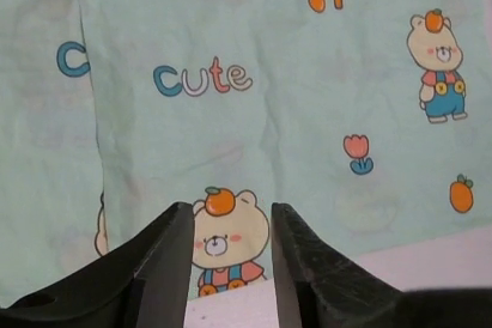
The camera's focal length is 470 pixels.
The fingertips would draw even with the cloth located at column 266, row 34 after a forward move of 26.4 cm.
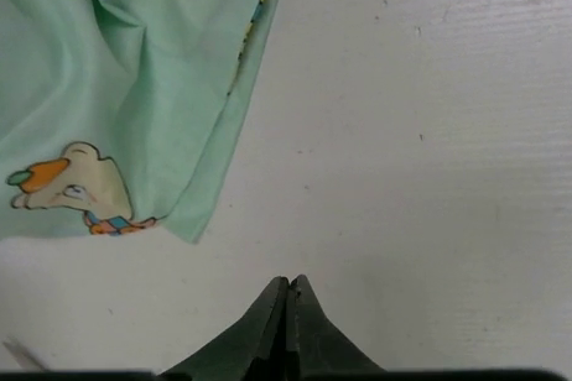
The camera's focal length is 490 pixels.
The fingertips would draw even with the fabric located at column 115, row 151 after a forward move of 11.2 cm.
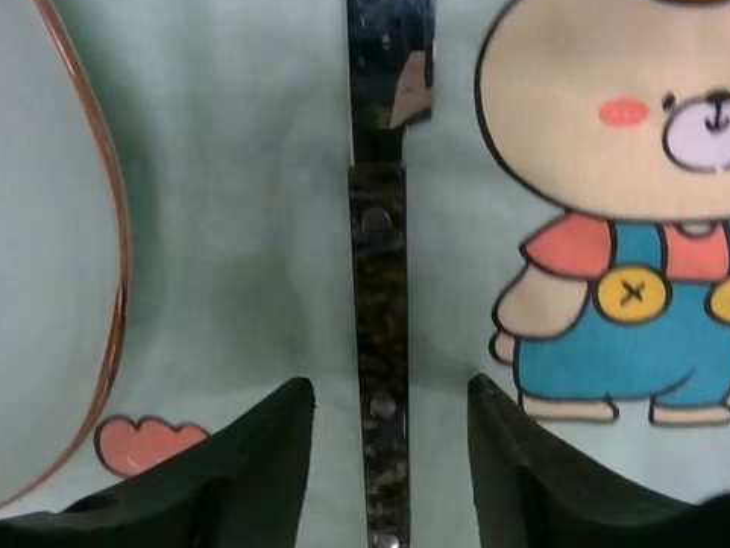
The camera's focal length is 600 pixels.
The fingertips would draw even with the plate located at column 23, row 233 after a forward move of 2.3 cm.
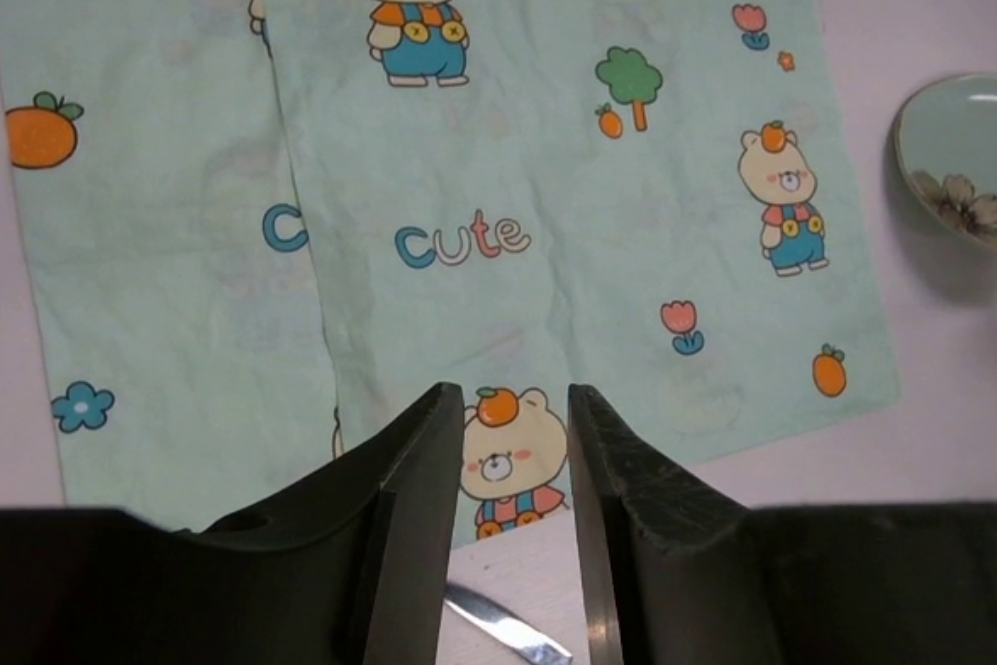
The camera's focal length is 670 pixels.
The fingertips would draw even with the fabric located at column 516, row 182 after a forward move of 25.2 cm.
